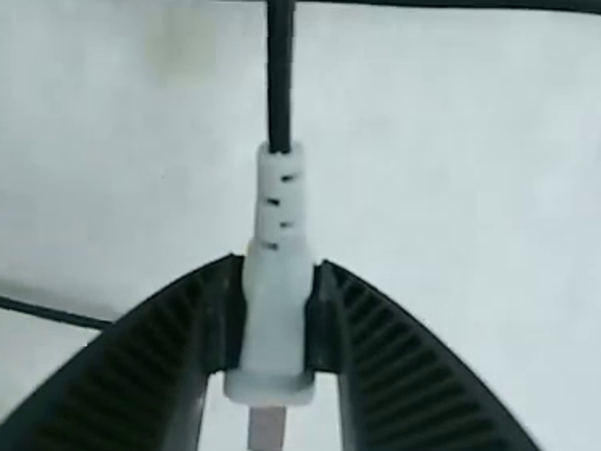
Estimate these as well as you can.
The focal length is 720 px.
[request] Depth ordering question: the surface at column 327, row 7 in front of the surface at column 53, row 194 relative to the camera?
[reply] Yep.
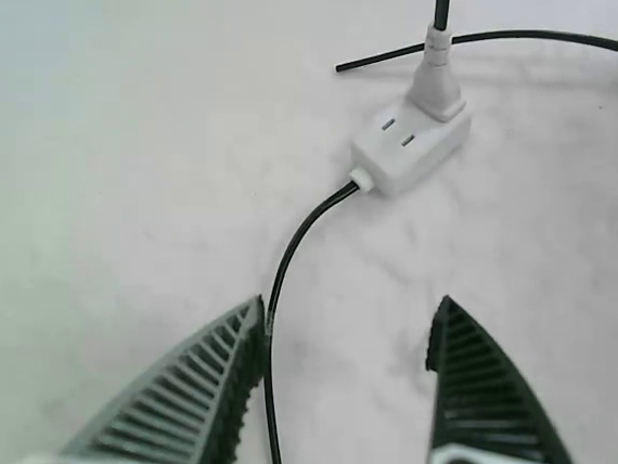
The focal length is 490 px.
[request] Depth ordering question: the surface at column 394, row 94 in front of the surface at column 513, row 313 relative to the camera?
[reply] Nope.
